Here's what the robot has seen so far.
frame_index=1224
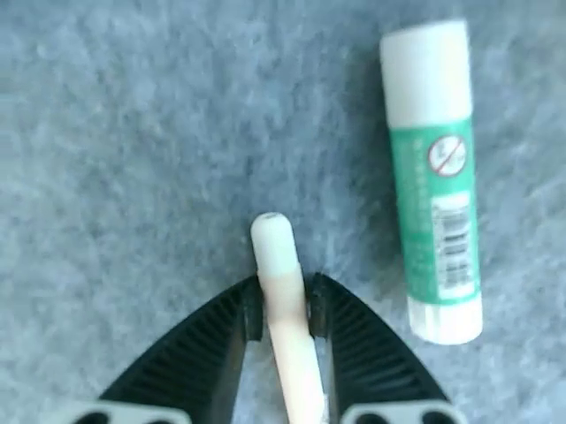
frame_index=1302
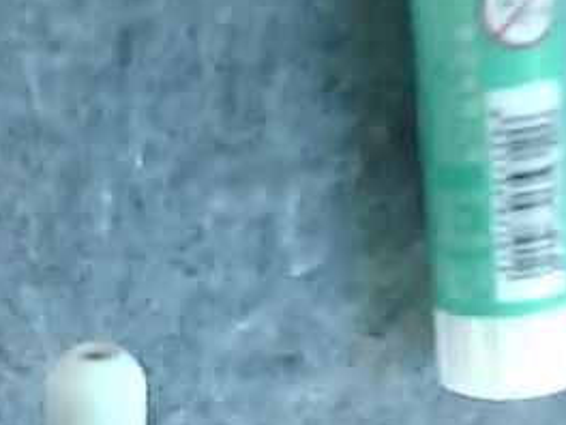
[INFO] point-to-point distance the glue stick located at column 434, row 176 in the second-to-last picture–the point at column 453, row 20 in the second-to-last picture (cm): 4.1
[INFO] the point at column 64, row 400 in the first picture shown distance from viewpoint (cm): 12.4
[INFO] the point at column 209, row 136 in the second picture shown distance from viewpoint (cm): 13.9
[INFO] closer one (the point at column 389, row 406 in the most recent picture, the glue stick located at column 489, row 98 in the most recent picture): glue stick located at column 489, row 98 in the most recent picture
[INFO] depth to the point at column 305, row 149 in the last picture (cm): 14.1
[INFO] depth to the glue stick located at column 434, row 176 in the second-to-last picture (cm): 9.5
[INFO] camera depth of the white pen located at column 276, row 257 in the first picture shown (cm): 10.8
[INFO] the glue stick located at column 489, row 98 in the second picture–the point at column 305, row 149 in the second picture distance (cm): 2.6
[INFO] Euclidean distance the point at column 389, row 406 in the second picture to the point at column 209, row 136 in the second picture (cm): 5.0
